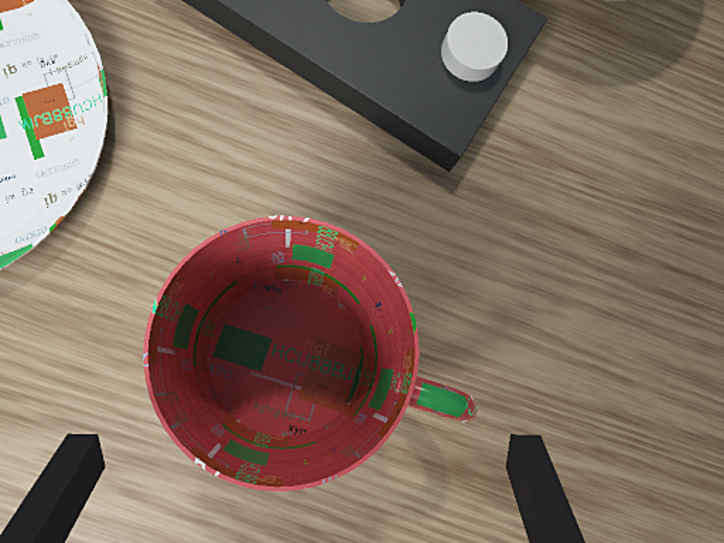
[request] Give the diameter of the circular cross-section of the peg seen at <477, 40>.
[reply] about 28 millimeters
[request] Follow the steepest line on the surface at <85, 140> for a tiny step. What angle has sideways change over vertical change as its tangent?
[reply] about 69 deg
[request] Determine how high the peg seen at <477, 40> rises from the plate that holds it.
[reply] about 11 millimeters
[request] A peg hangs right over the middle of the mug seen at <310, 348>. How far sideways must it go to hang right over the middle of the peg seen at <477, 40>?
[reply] about 164 millimeters
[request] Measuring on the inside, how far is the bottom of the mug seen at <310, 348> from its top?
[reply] about 91 millimeters
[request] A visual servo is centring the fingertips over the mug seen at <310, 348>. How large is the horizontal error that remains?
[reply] about 26 millimeters
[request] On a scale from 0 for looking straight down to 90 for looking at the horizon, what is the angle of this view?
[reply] about 12 deg
